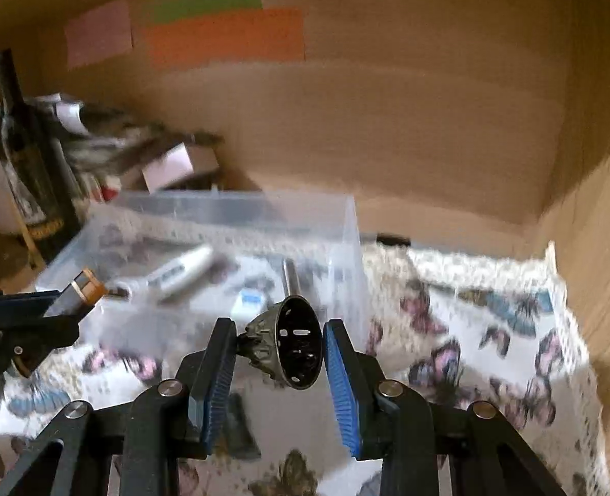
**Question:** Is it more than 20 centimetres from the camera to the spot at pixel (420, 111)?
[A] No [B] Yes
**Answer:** [B]

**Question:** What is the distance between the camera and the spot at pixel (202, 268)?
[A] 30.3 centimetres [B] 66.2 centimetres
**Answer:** [A]

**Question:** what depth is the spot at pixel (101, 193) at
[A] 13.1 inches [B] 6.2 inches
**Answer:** [A]

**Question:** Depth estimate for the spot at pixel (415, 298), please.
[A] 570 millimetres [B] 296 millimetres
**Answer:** [B]

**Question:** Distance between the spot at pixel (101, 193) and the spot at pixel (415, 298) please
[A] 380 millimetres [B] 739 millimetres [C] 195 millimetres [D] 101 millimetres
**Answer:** [A]

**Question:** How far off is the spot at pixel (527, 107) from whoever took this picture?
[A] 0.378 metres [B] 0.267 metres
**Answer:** [B]

